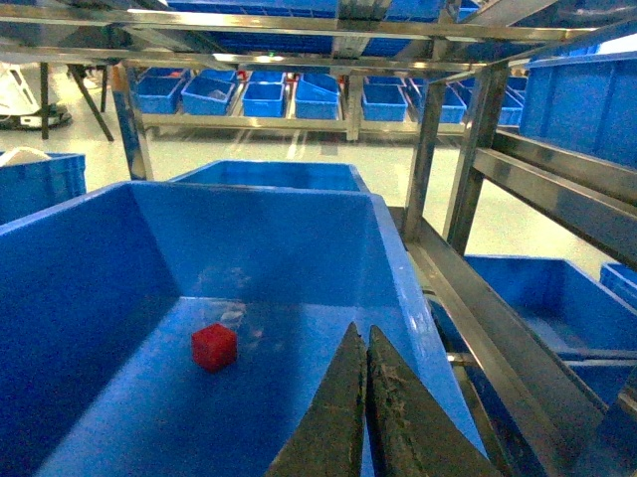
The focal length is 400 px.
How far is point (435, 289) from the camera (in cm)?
73.3
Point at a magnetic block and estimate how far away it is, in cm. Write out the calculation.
Pixel: (215, 348)
Endpoints: (213, 324), (213, 373)
Size in pixels = 373 - 324 = 49 px
Real size ≈ 5.3 cm
Distance = focal length * real size / size in pixels = 400 * 5.3 / 49 = 43.3 cm
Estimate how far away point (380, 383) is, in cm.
7.7
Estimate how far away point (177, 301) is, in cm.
56.8
